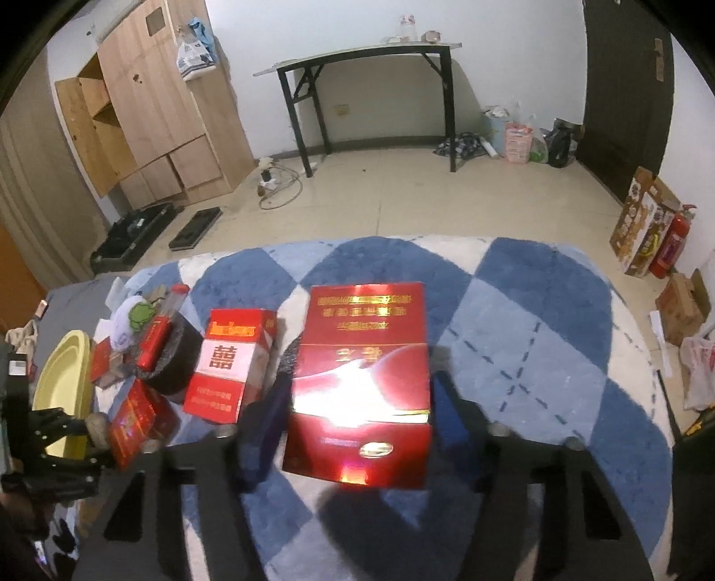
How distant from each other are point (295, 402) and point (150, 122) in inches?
88.74

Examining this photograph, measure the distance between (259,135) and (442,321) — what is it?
2.222 m

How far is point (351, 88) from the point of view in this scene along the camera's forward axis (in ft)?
4.825

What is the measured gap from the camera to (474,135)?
151.8 centimetres

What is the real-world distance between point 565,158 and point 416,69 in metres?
1.170

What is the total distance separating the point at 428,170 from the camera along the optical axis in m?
1.471

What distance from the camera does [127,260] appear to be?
1.370 metres

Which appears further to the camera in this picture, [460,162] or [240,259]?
[460,162]

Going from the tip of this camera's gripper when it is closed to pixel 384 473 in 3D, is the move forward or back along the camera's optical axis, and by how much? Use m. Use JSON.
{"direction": "back", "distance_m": 0.033}

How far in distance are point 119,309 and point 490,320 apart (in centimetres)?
37.3

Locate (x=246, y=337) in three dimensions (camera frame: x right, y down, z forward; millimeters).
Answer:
(-86, 25, 208)

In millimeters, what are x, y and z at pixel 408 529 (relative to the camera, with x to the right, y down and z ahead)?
(33, 137, 129)

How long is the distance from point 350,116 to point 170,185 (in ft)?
4.808

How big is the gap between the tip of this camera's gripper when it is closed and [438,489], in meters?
0.092

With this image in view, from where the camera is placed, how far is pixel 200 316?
0.884ft

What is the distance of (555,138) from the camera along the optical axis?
122.5 centimetres

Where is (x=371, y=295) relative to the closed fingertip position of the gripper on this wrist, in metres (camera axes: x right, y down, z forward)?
(0.007, -0.042, 0.010)

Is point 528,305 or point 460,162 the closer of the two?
point 528,305

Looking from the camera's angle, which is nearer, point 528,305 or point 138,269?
point 528,305

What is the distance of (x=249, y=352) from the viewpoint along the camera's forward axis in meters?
0.200

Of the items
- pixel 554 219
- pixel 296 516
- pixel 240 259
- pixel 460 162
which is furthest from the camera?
pixel 460 162

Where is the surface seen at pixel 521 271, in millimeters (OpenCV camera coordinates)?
(148, -31, 215)

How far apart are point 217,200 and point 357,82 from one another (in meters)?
1.281

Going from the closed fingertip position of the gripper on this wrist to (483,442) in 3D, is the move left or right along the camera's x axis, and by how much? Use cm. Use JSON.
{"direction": "right", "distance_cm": 3.7}

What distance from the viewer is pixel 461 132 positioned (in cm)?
158.5

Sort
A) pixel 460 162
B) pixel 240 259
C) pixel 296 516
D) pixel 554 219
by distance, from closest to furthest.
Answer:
pixel 296 516 < pixel 240 259 < pixel 554 219 < pixel 460 162

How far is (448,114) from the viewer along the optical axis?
46.31 inches
